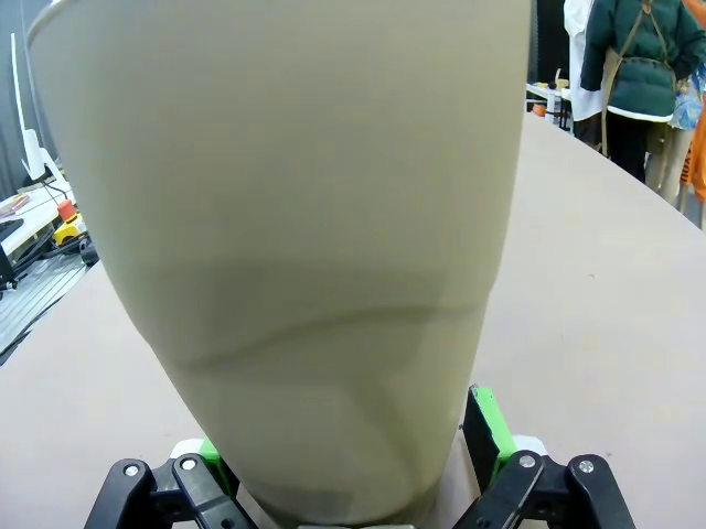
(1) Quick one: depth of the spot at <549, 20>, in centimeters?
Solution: 293.3 cm
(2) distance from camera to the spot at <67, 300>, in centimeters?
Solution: 27.5 cm
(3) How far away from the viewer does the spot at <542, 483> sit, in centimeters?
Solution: 8.4 cm
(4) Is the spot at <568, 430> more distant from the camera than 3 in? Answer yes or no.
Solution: Yes
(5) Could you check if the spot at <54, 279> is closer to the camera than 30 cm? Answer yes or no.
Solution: No
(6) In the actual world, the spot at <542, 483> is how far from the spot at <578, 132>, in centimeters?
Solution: 228.5 cm
